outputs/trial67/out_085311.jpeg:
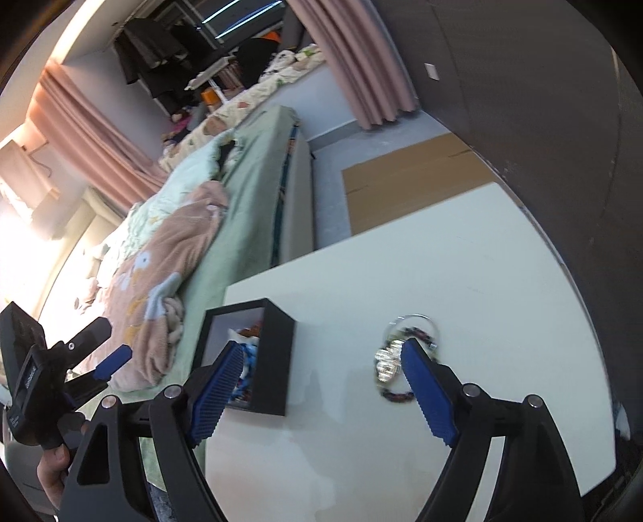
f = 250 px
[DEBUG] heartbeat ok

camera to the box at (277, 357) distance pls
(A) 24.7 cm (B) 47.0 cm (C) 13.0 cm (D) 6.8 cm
(A) 24.7 cm
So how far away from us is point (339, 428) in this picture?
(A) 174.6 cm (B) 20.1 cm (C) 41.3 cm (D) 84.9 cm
(B) 20.1 cm
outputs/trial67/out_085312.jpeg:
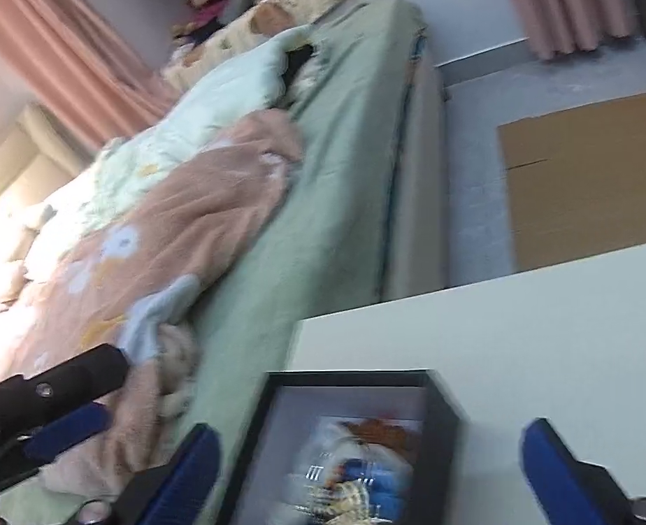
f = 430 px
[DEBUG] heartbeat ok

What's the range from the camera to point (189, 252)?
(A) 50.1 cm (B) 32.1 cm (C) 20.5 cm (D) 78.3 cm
(A) 50.1 cm
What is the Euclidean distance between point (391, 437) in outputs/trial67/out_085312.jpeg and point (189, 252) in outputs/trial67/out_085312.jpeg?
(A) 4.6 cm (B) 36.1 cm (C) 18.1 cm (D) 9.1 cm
(B) 36.1 cm
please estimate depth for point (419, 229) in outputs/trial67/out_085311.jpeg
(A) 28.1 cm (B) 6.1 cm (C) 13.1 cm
(A) 28.1 cm
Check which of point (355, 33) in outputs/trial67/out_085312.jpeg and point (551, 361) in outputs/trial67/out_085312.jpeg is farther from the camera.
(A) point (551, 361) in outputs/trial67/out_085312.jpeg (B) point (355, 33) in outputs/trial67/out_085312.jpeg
(B) point (355, 33) in outputs/trial67/out_085312.jpeg
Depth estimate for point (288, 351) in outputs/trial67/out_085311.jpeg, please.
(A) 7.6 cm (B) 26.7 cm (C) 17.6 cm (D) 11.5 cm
(B) 26.7 cm
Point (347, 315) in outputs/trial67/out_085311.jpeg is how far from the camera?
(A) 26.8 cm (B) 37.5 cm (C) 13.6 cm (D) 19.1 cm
(A) 26.8 cm
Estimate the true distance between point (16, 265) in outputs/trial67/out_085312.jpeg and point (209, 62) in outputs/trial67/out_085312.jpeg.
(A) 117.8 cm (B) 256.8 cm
(A) 117.8 cm
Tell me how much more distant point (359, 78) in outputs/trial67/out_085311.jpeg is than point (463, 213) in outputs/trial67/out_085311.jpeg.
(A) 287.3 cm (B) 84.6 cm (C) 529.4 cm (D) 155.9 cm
(B) 84.6 cm
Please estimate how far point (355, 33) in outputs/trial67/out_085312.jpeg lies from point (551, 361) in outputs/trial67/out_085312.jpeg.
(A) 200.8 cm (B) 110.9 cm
(B) 110.9 cm
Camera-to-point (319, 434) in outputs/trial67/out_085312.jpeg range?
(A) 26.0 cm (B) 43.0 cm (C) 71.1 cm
(A) 26.0 cm
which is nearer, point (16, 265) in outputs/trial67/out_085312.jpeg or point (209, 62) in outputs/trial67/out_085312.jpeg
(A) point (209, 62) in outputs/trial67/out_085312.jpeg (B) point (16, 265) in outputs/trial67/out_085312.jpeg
(B) point (16, 265) in outputs/trial67/out_085312.jpeg
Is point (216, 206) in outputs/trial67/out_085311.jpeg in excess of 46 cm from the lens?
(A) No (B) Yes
(B) Yes
